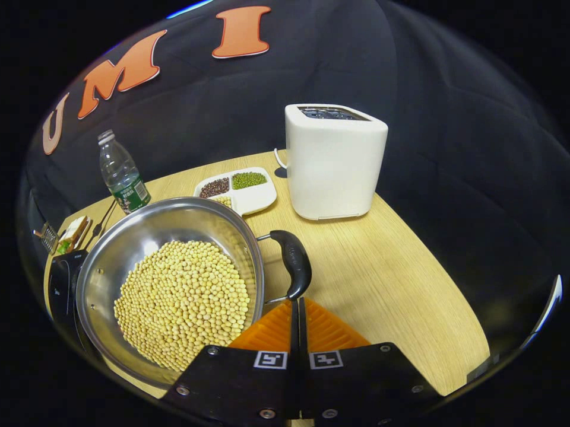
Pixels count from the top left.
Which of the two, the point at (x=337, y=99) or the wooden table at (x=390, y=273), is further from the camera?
The point at (x=337, y=99)
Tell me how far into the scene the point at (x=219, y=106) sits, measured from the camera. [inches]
17.7 inches
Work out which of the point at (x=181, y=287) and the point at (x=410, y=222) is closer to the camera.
The point at (x=181, y=287)
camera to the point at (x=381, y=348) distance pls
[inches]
2.2 inches
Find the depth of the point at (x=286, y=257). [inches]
6.0 inches
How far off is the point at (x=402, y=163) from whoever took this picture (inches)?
23.3 inches
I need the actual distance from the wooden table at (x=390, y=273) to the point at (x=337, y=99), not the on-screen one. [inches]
23.5 inches
